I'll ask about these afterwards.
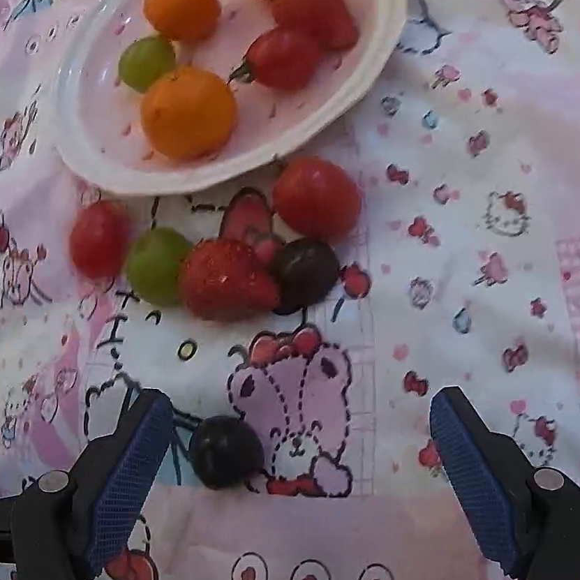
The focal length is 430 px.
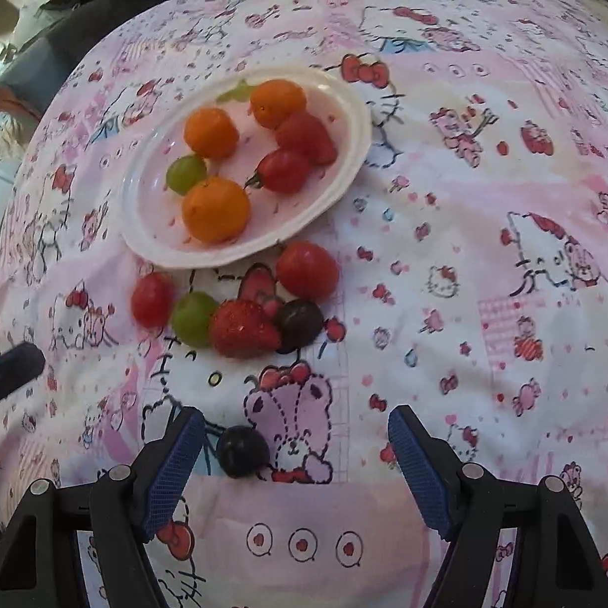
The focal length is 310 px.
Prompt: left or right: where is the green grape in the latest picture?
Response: left

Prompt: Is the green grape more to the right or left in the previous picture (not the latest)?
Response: left

